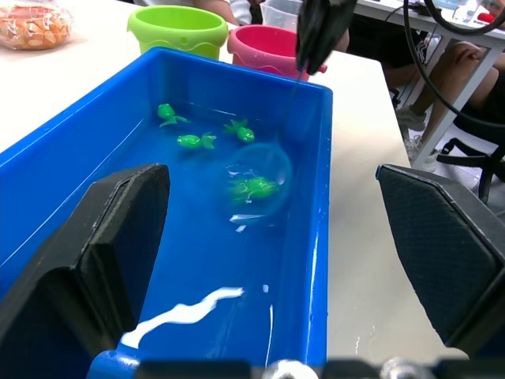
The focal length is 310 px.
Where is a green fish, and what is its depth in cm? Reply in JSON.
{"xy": [237, 128], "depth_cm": 32.6}
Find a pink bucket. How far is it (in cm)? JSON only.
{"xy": [260, 41], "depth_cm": 40.3}
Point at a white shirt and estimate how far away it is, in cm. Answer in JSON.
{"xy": [239, 15], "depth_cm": 91.1}
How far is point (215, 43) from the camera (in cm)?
33.6
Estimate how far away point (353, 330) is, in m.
0.194
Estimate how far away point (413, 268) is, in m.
0.078
